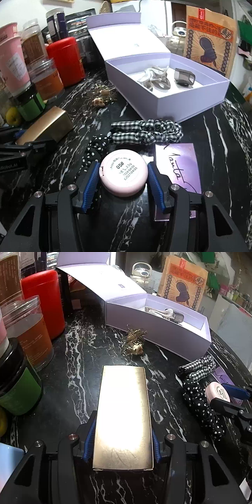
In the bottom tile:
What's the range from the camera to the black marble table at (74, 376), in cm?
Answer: ~15.6 cm
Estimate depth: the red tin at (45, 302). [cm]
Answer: ~14.4 cm
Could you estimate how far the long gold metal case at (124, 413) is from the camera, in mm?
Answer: ~95 mm
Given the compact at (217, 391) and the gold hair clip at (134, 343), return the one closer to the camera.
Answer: the compact
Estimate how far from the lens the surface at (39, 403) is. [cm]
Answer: ~12.3 cm
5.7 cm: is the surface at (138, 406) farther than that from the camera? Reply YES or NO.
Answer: YES
